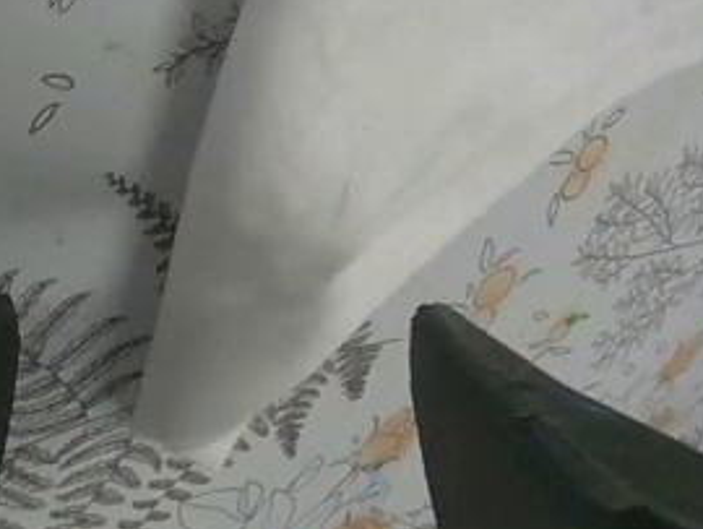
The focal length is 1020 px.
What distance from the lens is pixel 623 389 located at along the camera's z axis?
0.329 metres

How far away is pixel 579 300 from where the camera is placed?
272 millimetres

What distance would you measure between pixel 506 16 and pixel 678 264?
0.492ft

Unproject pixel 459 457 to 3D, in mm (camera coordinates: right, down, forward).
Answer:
(13, 23, 127)

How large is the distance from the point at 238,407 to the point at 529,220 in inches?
3.22

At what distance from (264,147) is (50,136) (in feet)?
0.112

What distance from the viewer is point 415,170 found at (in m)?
0.179

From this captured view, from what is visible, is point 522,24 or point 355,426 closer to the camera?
point 522,24

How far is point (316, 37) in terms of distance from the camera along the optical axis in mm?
147

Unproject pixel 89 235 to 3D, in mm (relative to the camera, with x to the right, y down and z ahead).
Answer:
(-39, -4, 150)

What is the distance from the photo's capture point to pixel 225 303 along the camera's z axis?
0.566 feet

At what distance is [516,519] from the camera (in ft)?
0.341

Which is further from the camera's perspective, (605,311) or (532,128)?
(605,311)

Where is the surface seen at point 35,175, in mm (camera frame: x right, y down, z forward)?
(-44, -12, 137)

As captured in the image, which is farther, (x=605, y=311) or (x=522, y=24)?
(x=605, y=311)

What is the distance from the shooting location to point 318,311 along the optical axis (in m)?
0.189

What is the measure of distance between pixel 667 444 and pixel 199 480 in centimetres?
12.6

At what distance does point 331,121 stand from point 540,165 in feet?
0.256

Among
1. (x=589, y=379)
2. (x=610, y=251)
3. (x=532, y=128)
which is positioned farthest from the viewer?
(x=589, y=379)

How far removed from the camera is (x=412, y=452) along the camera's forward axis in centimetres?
25.9

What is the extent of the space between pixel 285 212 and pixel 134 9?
45 millimetres

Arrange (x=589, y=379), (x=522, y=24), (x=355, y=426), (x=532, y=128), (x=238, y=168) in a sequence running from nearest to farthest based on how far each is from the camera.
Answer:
(x=238, y=168)
(x=522, y=24)
(x=532, y=128)
(x=355, y=426)
(x=589, y=379)

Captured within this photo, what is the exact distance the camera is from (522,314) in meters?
0.257
